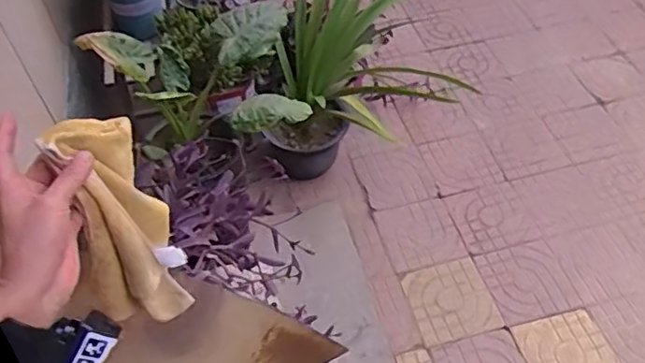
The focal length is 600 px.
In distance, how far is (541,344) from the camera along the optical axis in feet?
5.594

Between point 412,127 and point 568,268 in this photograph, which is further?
point 412,127

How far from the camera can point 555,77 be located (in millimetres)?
2479

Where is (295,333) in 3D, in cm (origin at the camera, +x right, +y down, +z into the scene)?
(-5.1, 29.0, 114.0)

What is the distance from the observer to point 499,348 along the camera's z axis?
1.705 metres

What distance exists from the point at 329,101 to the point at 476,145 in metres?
0.708

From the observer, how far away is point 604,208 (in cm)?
200.0

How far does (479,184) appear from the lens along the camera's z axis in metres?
2.103

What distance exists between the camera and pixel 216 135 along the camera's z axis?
1550mm

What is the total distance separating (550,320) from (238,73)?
116.4 cm

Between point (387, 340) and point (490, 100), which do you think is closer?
point (387, 340)

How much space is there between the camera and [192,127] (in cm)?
158.6

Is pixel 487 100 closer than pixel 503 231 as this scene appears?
No

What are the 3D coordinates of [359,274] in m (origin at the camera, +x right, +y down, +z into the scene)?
(0.116, 0.291, 1.870)

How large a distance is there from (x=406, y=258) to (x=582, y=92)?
3.667 feet

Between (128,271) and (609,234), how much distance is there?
1.755 meters

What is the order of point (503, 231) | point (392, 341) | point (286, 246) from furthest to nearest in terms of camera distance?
point (503, 231)
point (392, 341)
point (286, 246)

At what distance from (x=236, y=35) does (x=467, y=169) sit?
1.044 meters

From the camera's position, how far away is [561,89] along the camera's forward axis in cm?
243.1

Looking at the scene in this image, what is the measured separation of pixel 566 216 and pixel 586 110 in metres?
0.578

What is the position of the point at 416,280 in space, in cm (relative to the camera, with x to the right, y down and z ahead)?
(29.3, 30.7, 186.0)

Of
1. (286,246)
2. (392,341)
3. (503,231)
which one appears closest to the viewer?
(286,246)

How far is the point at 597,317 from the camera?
1.753m
